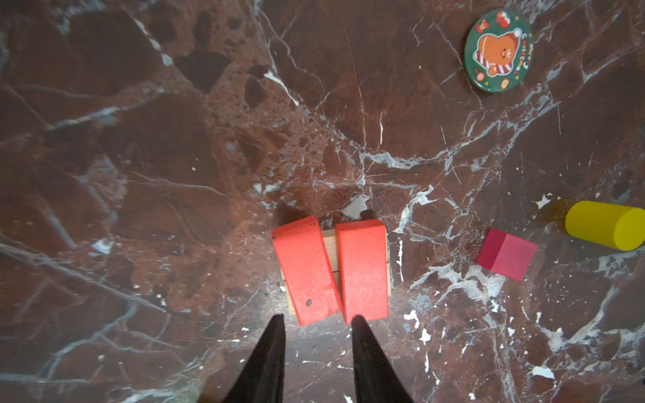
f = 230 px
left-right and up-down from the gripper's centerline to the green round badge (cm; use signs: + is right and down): 12.2, -10.3
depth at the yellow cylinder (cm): 17.7
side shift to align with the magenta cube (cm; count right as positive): 14.3
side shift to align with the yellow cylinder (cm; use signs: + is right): 21.0
